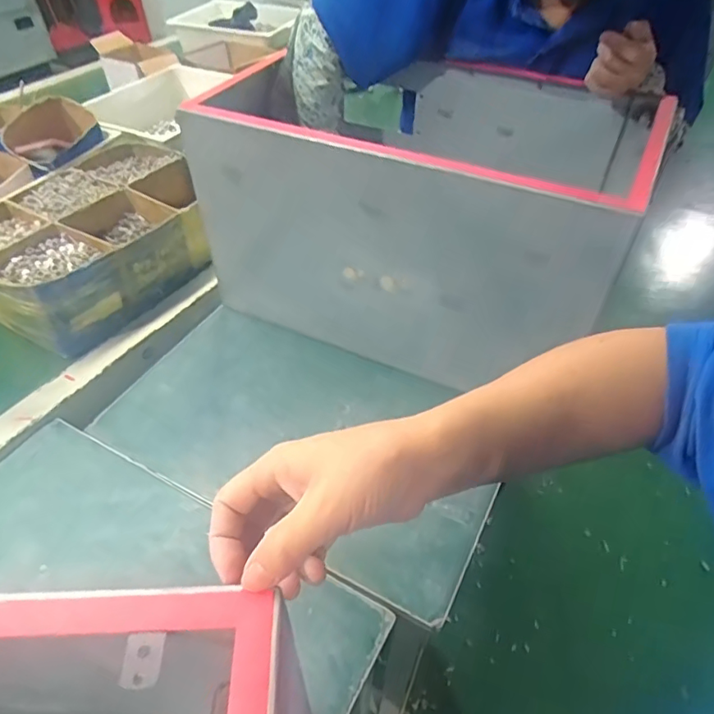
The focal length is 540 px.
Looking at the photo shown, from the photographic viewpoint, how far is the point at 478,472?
27.2 centimetres

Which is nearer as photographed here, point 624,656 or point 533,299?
point 533,299

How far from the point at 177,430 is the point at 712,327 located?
59.3cm

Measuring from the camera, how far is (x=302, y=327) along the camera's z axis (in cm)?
77.8

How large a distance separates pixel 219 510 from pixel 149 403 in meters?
0.501

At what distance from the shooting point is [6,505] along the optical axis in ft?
2.006

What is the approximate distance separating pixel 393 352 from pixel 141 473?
35.5 centimetres

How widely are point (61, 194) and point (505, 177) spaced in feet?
2.342

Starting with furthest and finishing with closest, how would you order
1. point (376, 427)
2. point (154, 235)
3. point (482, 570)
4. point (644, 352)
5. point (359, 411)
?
point (482, 570)
point (154, 235)
point (359, 411)
point (644, 352)
point (376, 427)

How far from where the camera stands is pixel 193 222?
0.823m

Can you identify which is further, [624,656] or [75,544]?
[624,656]

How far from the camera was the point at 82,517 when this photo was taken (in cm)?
60.9

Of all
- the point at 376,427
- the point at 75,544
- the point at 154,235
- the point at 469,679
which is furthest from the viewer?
the point at 469,679

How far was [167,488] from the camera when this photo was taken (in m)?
0.634

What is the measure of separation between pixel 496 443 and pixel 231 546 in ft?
0.463

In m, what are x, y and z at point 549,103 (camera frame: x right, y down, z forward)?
(0.261, -0.343, 0.725)

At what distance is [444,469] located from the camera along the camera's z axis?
26.0 cm

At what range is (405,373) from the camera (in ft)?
2.463

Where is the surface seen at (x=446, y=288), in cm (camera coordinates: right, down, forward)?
(10.5, -8.0, 62.4)

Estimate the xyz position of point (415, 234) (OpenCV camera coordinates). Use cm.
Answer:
(6.6, -13.8, 60.2)

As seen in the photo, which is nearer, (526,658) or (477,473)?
(477,473)

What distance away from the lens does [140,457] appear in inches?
26.06

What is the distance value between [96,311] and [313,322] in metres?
0.311
